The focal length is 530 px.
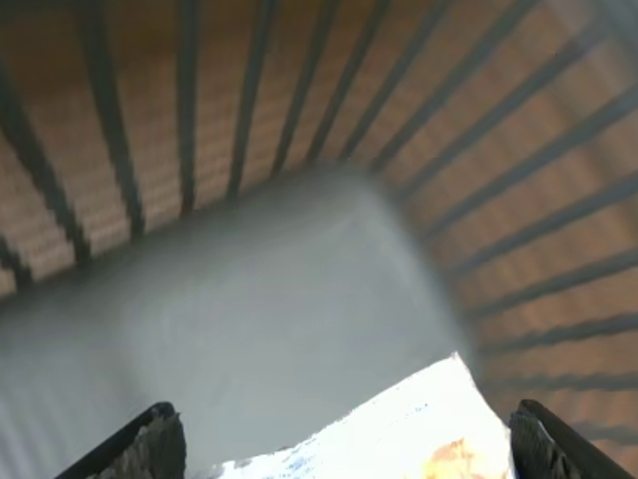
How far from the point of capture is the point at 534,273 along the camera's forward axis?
32.5 centimetres

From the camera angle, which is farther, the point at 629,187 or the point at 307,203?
the point at 307,203

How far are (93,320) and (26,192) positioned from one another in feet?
0.367

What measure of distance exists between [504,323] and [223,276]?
0.666 ft

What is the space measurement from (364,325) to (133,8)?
0.881 ft

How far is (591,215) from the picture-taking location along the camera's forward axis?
27.3 cm

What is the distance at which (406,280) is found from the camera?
419mm

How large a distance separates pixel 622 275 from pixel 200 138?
0.805ft

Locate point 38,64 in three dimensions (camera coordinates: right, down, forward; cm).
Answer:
(-10.7, -6.7, 20.6)

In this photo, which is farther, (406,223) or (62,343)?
(406,223)

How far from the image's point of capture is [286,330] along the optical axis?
1.257 ft

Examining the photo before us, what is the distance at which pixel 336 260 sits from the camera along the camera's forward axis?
0.410 m

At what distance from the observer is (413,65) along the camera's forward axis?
0.329 metres

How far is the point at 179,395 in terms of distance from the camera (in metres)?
0.352

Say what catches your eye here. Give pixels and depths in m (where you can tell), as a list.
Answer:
- basket (607,276): 0.280 m
- white packet (364,478)

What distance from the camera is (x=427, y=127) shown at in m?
0.348

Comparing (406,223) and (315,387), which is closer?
(315,387)

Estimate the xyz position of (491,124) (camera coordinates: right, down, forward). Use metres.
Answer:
(0.101, -0.068, 0.304)
